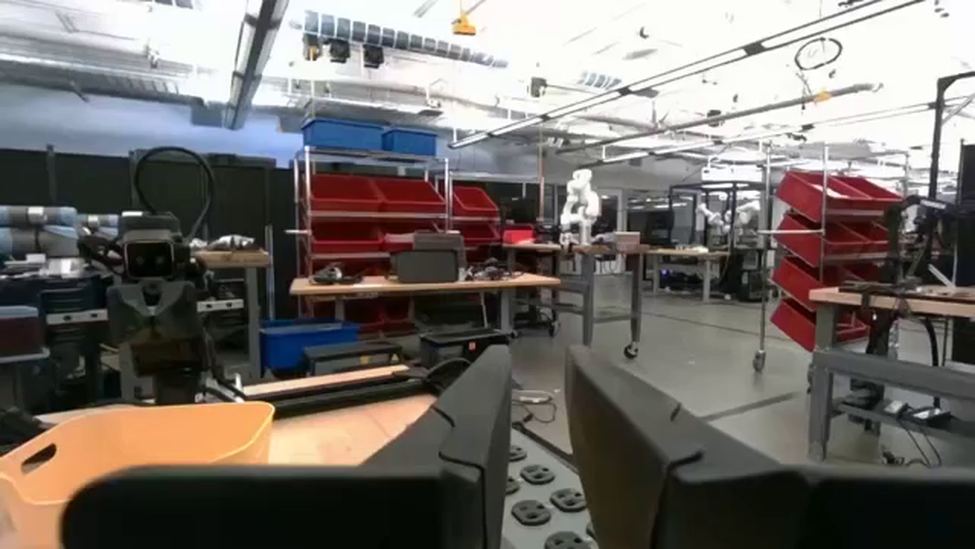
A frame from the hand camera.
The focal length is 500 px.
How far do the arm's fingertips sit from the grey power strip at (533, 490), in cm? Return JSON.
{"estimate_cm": 37.4}
